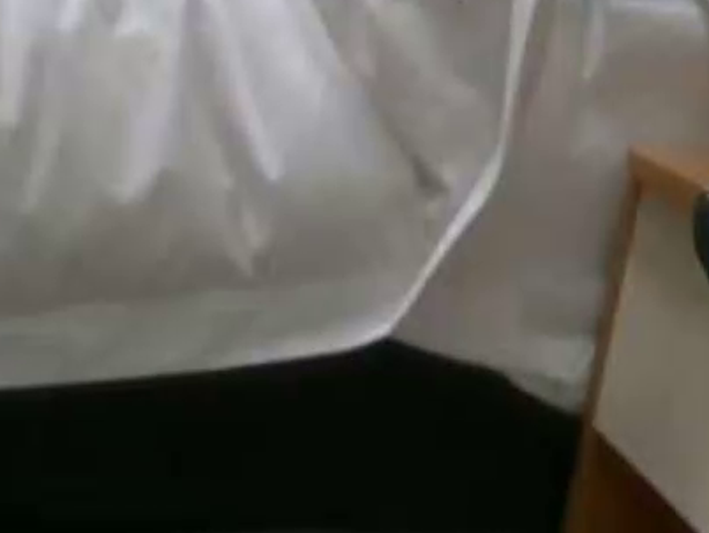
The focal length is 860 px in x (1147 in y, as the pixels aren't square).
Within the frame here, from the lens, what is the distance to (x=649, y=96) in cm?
64.6

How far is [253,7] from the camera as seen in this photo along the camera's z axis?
1.653 feet

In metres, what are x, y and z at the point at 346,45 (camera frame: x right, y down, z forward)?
(-0.006, -0.100, 0.513)

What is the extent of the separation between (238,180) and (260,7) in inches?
3.09

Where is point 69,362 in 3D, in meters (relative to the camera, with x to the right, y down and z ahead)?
(-0.179, 0.045, 0.524)

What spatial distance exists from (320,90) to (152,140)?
0.336 ft

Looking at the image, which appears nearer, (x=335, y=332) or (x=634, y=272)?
(x=335, y=332)

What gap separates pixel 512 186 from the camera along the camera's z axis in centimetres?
62.1

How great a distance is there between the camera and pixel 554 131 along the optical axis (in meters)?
0.63

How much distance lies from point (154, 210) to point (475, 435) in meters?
0.33

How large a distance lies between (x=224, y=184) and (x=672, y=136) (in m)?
0.34

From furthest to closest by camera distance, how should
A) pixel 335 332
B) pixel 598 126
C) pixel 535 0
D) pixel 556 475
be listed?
1. pixel 556 475
2. pixel 598 126
3. pixel 335 332
4. pixel 535 0

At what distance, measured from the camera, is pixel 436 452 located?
2.322ft

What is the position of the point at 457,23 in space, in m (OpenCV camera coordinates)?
(0.057, -0.104, 0.495)

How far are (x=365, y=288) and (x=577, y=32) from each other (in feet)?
0.71

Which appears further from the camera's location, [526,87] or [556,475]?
[556,475]

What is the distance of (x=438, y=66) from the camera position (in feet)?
1.66

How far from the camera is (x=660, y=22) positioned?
64.1cm

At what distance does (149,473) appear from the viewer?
0.62 meters

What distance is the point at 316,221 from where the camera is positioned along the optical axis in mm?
526

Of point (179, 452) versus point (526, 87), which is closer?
point (526, 87)

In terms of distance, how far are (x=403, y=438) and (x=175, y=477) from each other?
0.18 m

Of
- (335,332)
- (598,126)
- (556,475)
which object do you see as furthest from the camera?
(556,475)
